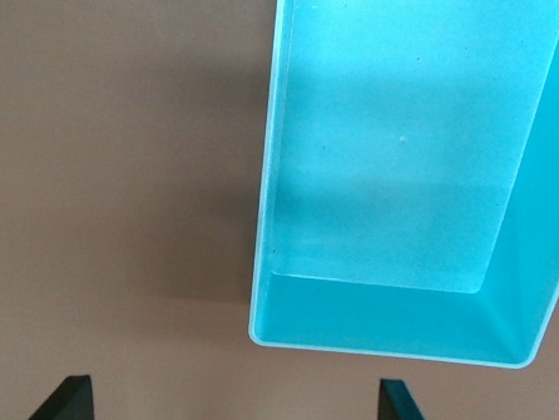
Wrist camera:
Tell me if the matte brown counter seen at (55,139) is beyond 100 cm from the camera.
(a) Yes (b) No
(b)
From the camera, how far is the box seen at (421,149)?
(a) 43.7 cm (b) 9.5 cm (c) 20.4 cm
(a)
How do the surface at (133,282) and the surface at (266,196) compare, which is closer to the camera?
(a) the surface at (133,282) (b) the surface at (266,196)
(b)
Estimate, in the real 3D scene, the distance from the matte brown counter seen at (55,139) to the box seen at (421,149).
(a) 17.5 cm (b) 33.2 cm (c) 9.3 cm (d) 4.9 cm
(b)
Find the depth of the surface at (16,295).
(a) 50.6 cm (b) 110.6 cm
(a)
